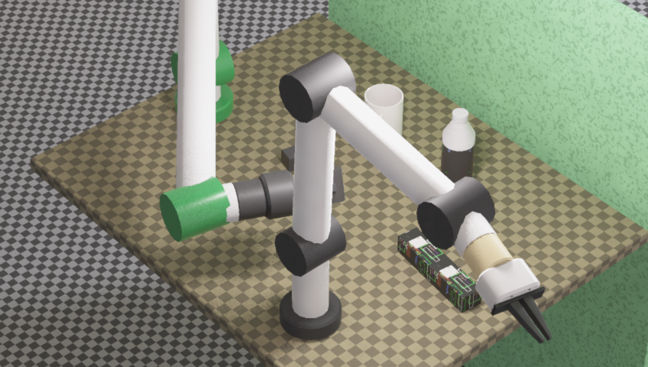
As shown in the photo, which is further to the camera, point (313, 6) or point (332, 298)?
point (313, 6)

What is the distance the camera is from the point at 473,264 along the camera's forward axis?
2985 millimetres

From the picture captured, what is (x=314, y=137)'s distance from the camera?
10.285 feet

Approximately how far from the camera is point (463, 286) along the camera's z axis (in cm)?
347.1

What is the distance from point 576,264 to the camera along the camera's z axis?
11.723 ft

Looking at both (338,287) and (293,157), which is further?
(293,157)

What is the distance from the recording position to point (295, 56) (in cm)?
405.4

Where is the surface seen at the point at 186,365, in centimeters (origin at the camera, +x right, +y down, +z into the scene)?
(-31.4, 41.3, 442.0)

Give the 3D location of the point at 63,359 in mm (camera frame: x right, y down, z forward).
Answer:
(-594, 402, 4431)

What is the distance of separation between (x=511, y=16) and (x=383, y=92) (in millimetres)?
296

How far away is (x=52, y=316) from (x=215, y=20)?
119.2 centimetres

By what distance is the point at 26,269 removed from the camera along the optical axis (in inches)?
183.48

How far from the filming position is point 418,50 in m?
4.025

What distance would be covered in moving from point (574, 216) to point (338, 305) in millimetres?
530

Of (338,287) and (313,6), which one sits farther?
(313,6)

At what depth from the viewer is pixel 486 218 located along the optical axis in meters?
3.036

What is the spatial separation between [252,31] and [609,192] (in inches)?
73.71
